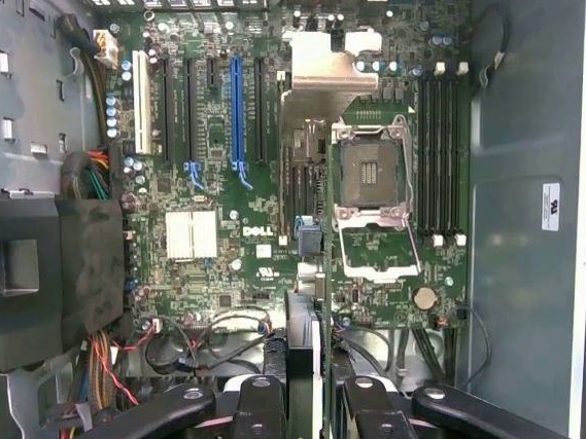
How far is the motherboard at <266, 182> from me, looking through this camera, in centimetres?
Measured from the camera, the motherboard at <266, 182> is 36.1 cm away.

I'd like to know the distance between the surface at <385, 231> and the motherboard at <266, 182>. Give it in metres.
The distance of the surface at <385, 231> from the motherboard at <266, 182> is about 0.116 m.

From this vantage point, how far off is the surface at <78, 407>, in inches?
Seen from the camera, the surface at <78, 407> lies at a depth of 9.7 in.

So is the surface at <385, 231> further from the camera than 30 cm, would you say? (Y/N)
Y

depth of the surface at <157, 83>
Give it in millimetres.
The camera is separated from the surface at <157, 83> by 353 mm.

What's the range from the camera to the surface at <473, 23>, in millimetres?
The range from the camera to the surface at <473, 23> is 354 mm.

